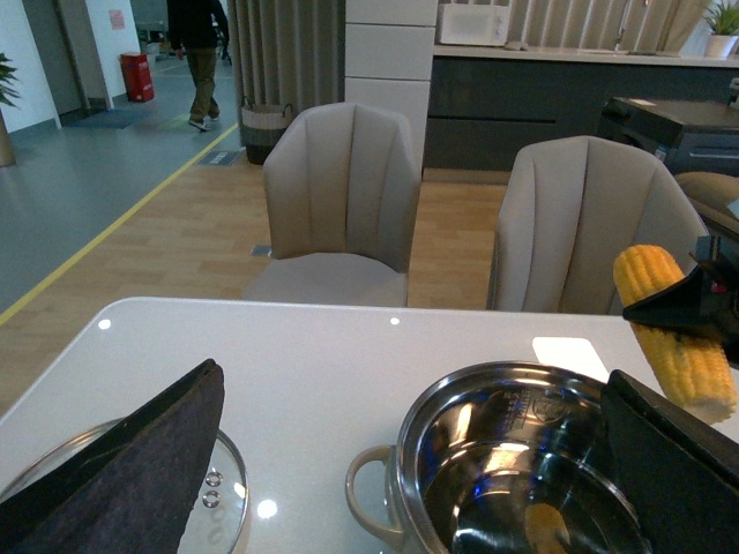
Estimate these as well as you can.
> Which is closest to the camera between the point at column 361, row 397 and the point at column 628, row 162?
the point at column 361, row 397
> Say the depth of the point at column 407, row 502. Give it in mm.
318 mm
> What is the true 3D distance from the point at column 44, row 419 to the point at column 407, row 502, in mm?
486 mm
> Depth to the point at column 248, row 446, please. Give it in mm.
527 mm
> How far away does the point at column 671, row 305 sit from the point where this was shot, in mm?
306 mm
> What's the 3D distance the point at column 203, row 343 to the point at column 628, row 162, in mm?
997 mm
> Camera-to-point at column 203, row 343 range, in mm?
694 mm
